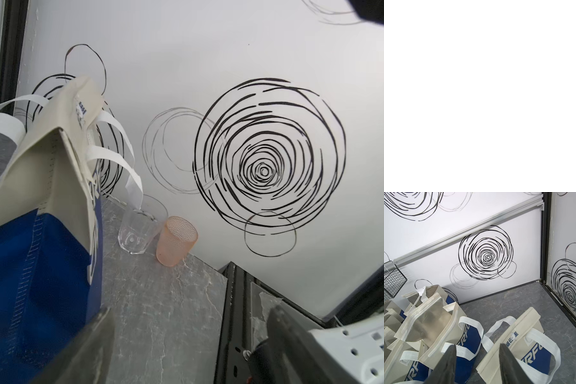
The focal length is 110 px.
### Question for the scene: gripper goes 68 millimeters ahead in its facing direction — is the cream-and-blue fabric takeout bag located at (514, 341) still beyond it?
yes

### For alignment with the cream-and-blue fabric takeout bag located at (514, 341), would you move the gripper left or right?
right

